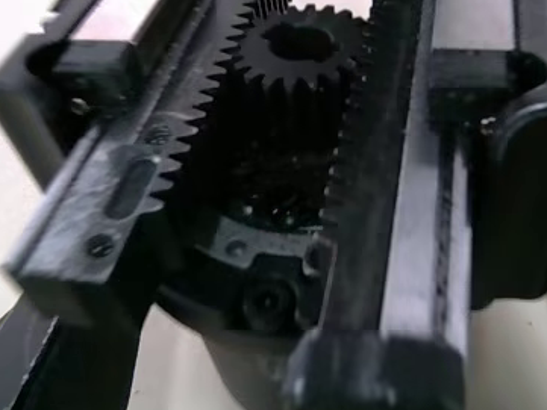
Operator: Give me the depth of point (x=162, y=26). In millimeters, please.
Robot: 72mm
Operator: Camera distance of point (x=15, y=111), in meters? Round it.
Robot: 0.07m
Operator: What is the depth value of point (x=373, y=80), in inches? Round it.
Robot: 3in
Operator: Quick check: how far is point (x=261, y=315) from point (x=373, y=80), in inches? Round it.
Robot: 1in
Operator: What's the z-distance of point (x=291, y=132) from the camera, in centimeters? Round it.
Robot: 7cm
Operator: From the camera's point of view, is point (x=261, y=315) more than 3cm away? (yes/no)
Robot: yes
